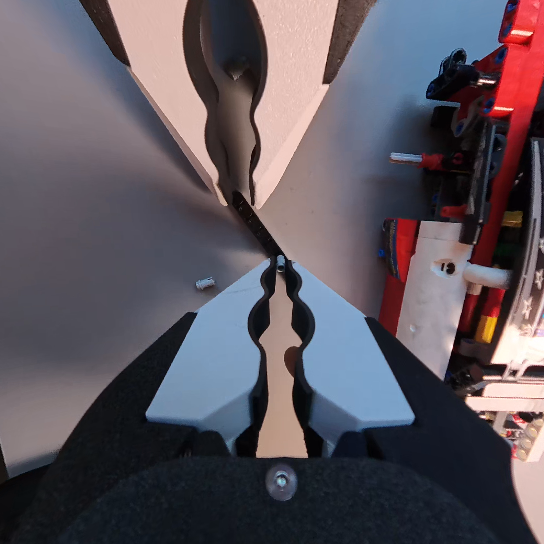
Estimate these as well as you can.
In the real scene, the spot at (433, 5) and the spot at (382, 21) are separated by 1.0 inches, point to point.
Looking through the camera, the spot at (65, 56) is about 5.5 inches away.
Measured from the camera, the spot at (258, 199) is 5.3 inches away.
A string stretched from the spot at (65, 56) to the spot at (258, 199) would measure 4.4 inches.
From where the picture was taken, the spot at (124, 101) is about 5.7 inches away.
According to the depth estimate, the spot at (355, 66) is 5.6 inches from the camera.
